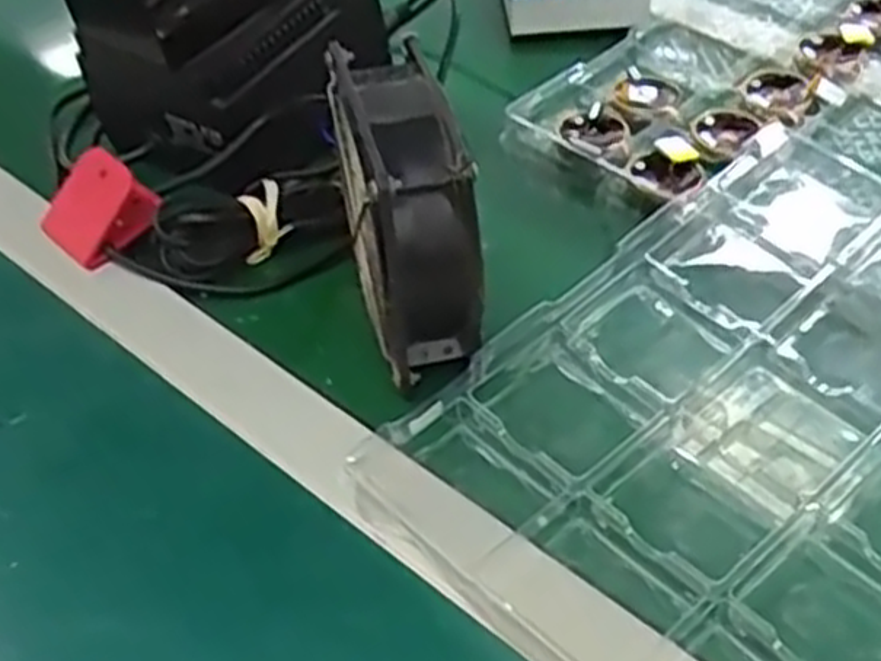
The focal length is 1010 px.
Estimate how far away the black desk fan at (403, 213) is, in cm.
46.6
